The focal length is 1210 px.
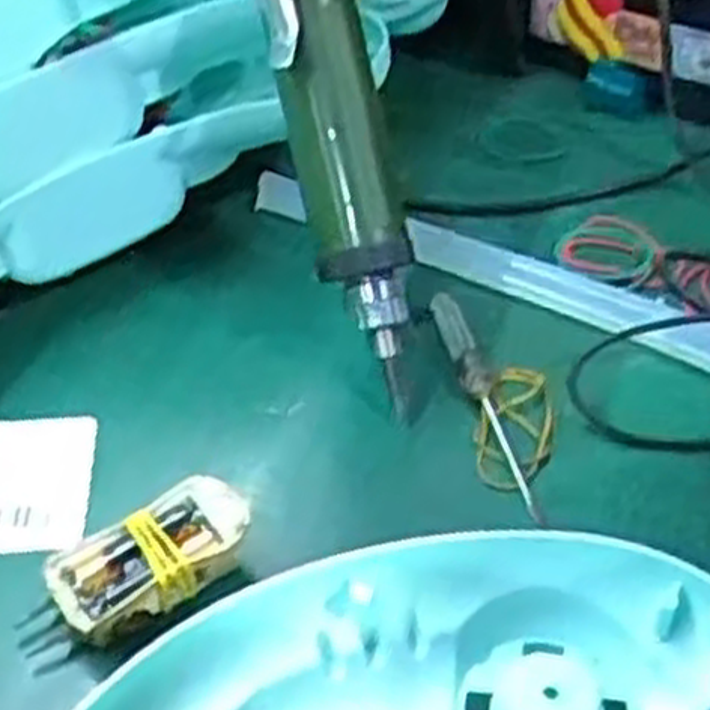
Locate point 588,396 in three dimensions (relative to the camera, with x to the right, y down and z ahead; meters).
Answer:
(0.097, 0.017, 0.512)

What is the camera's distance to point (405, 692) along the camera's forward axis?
388 millimetres

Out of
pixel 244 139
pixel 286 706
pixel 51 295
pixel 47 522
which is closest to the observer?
pixel 286 706

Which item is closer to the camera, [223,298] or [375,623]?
[375,623]

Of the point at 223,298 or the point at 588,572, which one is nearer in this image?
the point at 588,572

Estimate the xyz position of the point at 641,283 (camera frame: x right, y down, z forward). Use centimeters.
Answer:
(13.0, -3.3, 55.5)

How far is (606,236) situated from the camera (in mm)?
578

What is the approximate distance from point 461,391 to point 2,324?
23.8cm

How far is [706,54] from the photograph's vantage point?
58.6 centimetres

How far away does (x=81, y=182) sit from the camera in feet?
1.686

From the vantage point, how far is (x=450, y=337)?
0.536 m

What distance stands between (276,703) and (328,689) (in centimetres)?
1.7

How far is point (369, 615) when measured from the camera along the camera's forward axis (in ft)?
1.283

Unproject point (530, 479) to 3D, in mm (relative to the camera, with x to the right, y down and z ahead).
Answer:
(70, 50, 495)

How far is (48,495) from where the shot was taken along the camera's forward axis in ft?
1.609

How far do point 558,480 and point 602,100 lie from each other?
0.215 m

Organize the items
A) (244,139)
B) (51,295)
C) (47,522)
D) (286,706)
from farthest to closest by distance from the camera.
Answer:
(51,295), (244,139), (47,522), (286,706)

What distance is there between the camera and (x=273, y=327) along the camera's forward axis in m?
0.622

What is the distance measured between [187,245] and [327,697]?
0.285 m

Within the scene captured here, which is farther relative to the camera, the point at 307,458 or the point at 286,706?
the point at 307,458

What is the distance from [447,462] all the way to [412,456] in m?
0.016

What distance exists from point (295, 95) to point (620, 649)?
0.791 ft

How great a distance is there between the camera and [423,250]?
1.872 feet
